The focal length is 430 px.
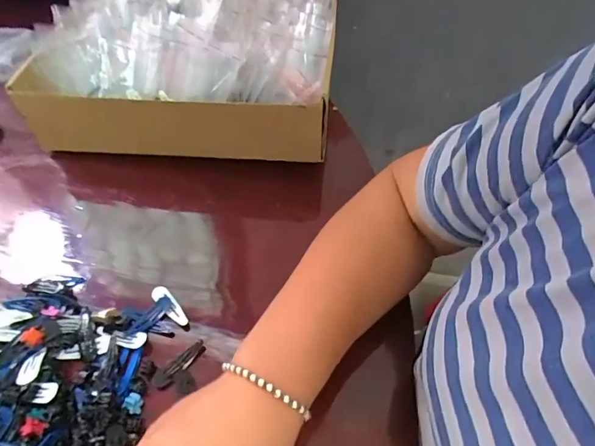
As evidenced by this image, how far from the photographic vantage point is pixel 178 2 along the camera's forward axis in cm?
51.4

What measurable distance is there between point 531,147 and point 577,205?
4.8 cm

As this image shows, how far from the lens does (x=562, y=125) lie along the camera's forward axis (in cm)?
21.1

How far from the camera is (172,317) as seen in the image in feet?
1.199

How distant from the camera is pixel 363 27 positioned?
66.3cm

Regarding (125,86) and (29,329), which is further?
(125,86)

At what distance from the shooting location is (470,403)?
22.7 cm

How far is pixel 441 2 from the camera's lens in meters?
0.628

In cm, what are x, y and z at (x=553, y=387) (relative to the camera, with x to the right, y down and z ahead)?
(11.5, 7.4, 19.2)

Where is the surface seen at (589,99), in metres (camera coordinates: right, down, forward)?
(0.137, -0.058, 0.201)

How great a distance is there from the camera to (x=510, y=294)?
0.709ft

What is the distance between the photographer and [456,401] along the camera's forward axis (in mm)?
236

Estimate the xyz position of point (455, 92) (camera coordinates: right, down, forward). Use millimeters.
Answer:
(342, -282, 927)

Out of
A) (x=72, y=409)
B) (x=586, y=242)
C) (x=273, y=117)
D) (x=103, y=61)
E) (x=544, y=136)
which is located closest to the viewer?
(x=586, y=242)

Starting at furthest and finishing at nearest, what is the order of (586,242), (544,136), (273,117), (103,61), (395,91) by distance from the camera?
(395,91), (103,61), (273,117), (544,136), (586,242)

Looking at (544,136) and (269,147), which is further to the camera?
(269,147)

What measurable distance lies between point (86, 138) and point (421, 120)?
0.766m

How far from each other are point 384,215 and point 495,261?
0.112m

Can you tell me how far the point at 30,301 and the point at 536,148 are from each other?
15.50 inches

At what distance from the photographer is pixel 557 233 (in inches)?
7.95

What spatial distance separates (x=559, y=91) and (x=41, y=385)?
0.381 m

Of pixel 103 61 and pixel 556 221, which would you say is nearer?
pixel 556 221

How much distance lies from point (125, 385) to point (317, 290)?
16.5 cm
